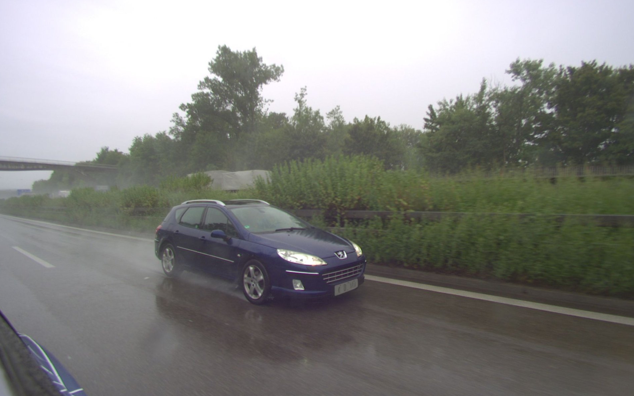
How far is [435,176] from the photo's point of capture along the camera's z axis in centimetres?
831

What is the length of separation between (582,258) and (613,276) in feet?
1.33

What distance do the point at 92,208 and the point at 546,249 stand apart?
78.2 ft

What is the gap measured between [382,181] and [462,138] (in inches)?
856

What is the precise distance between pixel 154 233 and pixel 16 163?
312 ft

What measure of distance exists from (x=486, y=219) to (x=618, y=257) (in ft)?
5.82

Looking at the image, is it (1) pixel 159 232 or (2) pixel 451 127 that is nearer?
(1) pixel 159 232

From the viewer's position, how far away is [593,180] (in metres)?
6.40

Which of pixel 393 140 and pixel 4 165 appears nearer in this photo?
pixel 393 140

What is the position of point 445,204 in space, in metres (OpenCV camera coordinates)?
(2.78, 0.15, 7.20)

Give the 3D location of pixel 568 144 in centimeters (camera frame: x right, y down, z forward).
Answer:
(1675, -346, 2229)

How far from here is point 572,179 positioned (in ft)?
22.0

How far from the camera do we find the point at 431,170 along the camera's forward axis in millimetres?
7913

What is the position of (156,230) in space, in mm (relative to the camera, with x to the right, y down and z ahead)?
(-3258, 649, 6694)

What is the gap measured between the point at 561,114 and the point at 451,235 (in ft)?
95.7

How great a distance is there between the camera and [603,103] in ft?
70.4

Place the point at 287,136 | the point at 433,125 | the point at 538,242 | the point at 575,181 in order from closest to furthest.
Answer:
the point at 538,242 → the point at 575,181 → the point at 433,125 → the point at 287,136

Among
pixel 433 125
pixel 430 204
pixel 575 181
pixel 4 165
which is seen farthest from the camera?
pixel 4 165

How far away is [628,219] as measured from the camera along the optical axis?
4.97m

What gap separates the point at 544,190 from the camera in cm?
641

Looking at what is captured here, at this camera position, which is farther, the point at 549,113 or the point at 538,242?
the point at 549,113

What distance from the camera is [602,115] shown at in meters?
21.2

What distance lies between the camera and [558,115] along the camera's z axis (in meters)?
22.7
